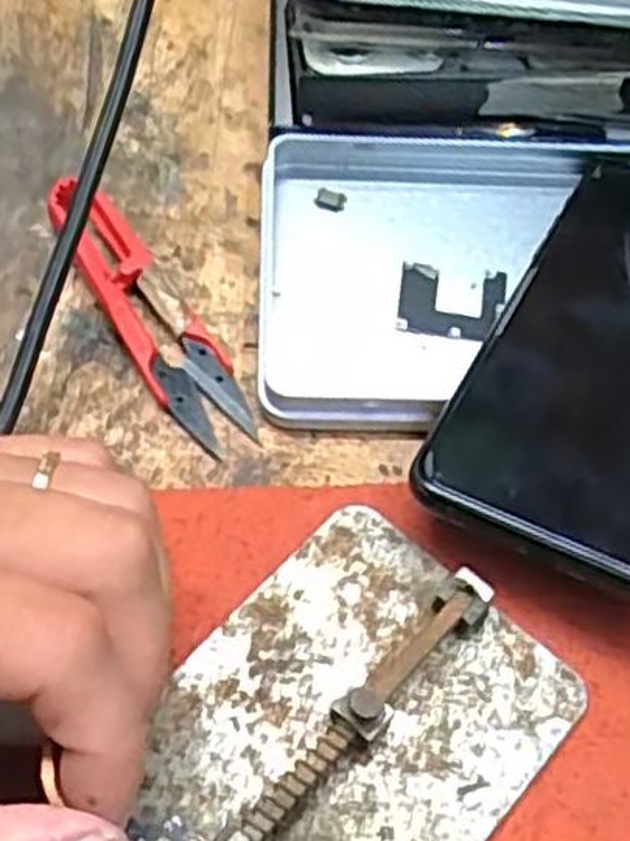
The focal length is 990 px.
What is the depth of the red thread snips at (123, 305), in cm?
29.1
